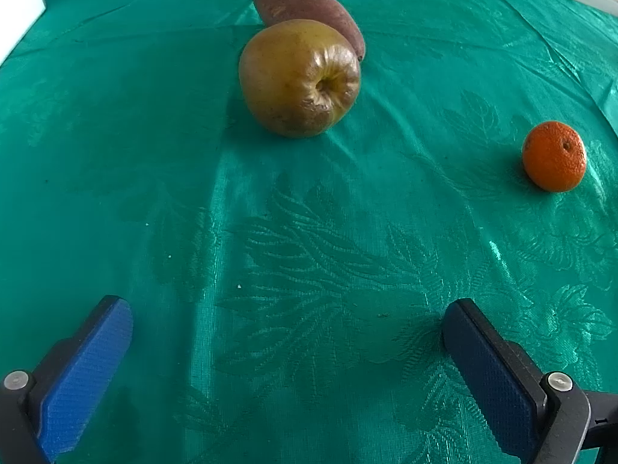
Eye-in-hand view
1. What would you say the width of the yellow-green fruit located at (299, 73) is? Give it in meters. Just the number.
0.045
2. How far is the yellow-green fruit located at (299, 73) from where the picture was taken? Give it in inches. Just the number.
4.9
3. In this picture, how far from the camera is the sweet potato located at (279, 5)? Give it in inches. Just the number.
6.8
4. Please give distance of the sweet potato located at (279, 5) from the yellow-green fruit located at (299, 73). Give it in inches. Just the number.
2.9
